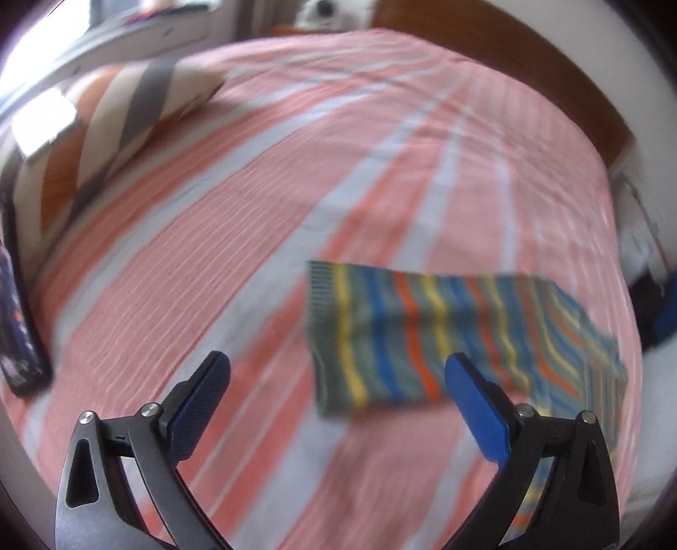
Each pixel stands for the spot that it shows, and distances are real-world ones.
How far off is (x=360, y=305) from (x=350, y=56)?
26.69 inches

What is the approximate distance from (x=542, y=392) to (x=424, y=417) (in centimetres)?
14.9

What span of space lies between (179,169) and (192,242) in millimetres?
89

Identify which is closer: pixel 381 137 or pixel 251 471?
pixel 251 471

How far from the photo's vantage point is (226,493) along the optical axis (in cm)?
10.0

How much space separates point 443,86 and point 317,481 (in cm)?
94.0

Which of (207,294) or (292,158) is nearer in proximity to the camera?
(207,294)

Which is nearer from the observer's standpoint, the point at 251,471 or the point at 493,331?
the point at 251,471

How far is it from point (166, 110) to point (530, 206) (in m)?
0.544

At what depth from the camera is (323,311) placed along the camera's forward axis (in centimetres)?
16.7

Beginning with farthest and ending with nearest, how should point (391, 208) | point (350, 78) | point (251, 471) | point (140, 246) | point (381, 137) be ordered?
point (350, 78), point (381, 137), point (391, 208), point (140, 246), point (251, 471)

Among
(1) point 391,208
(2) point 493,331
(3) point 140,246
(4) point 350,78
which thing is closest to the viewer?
(3) point 140,246

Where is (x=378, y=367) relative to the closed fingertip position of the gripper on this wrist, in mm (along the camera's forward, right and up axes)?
(29, 27, -20)

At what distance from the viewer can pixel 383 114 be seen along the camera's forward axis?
33.6cm

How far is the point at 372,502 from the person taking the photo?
11.9cm

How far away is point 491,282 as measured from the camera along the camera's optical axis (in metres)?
0.222

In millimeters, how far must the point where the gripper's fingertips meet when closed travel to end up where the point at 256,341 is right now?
52

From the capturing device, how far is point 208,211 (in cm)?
18.1

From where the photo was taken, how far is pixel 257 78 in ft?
1.028

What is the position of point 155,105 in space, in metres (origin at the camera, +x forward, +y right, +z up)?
(0.170, -0.182, 0.177)

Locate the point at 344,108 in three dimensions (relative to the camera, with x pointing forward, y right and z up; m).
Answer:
(0.313, 0.012, 0.244)

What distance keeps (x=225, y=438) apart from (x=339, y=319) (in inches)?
4.04

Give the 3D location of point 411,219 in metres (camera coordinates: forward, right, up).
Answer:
(0.231, 0.069, 0.057)

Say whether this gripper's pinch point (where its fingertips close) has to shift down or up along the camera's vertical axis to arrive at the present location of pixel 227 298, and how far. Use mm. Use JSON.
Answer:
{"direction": "up", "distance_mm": 24}

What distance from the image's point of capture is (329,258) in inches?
7.46

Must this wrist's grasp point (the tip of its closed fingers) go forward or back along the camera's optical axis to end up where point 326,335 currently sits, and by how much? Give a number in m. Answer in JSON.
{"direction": "forward", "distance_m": 0.030}

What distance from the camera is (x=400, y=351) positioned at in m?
0.169
